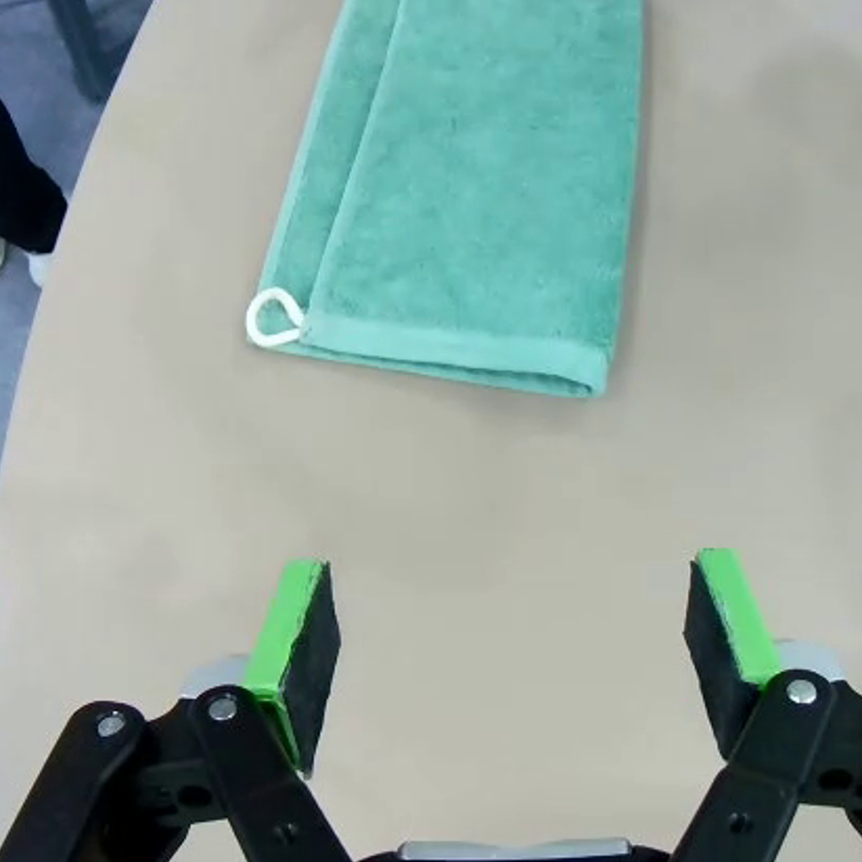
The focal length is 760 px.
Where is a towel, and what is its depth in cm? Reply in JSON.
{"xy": [461, 153], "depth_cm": 41.5}
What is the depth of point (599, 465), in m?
0.374
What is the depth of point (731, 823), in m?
0.073
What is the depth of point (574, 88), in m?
0.436
